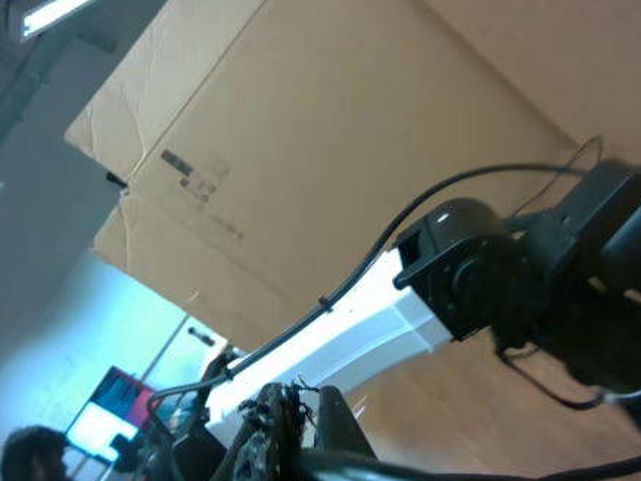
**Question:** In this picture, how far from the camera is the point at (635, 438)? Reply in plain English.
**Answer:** From the viewpoint of this photo, the point at (635, 438) is 51.3 cm away.

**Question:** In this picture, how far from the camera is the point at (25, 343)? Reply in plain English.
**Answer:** From the viewpoint of this photo, the point at (25, 343) is 390.9 cm away.

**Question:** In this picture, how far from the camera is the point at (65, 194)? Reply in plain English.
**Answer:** From the viewpoint of this photo, the point at (65, 194) is 380.2 cm away.

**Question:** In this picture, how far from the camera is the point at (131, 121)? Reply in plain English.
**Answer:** From the viewpoint of this photo, the point at (131, 121) is 90.1 cm away.

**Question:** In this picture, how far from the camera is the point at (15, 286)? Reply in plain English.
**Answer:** From the viewpoint of this photo, the point at (15, 286) is 385.3 cm away.

